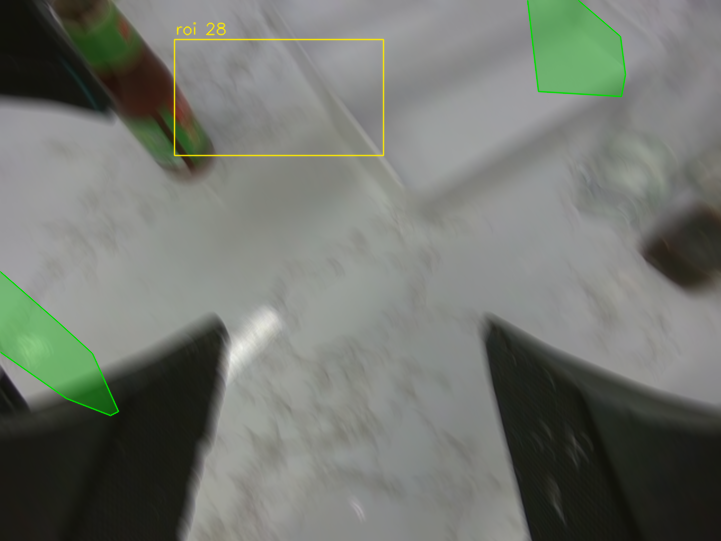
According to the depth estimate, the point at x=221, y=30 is 46.8 cm from the camera.
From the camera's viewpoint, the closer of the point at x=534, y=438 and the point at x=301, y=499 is the point at x=534, y=438.
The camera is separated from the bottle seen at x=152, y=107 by 32.5 cm.
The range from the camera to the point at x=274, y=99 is 43.3 cm.
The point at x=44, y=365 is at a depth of 35.6 cm.
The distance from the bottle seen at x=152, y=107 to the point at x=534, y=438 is 33.6 cm.
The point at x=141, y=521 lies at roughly 9.2 cm from the camera.
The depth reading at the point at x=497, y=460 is 31.4 cm.
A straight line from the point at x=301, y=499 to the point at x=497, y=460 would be 14.3 cm long.
